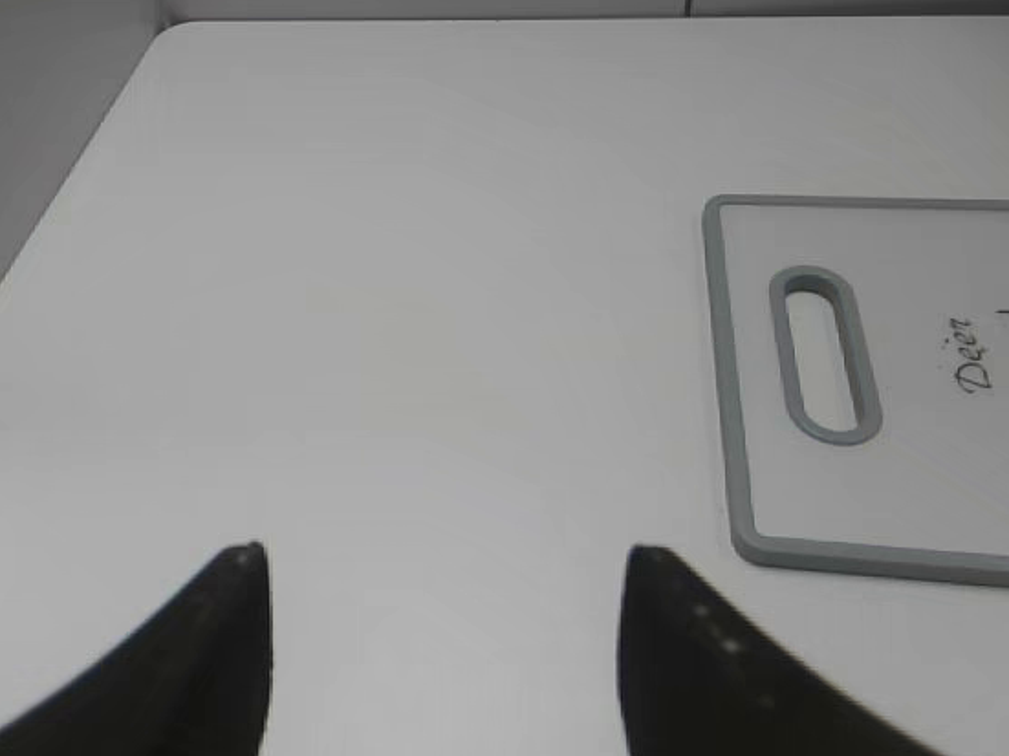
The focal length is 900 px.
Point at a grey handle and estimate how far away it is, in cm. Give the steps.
Pixel: (815, 280)
Edge pixels: (781, 365), (864, 346)
Apparent size = sqrt((864 - 781)**2 + (365 - 346)**2) = 85 px
Actual size ~ 4.0 cm
Distance = focal length * actual size / apparent size = 900 * 4.0 / 85 = 42.4 cm
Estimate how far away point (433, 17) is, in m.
0.68
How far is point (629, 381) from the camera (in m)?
0.43
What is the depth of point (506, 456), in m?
0.41
